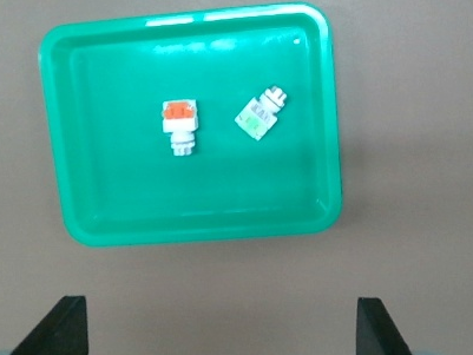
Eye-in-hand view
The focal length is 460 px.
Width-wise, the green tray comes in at 0.333m.
